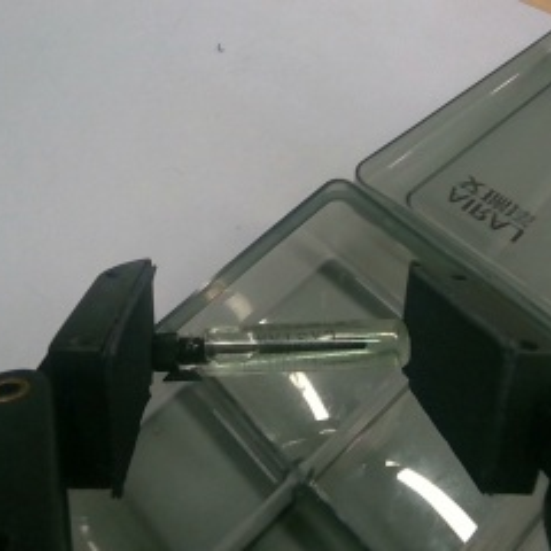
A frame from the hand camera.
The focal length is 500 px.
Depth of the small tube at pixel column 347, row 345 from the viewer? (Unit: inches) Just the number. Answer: 3.3
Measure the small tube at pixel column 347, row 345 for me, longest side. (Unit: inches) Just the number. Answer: 1.5
